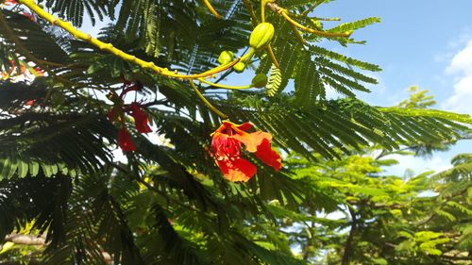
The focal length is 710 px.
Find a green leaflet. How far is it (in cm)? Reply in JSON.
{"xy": [274, 81], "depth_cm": 84.5}
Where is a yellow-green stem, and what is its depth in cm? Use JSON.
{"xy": [225, 86], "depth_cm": 72.3}
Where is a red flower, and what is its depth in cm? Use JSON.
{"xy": [233, 150], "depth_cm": 78.6}
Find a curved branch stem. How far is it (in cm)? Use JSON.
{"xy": [208, 102], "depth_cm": 77.4}
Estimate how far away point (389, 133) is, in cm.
105.5
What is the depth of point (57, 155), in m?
1.077
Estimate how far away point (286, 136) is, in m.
1.085
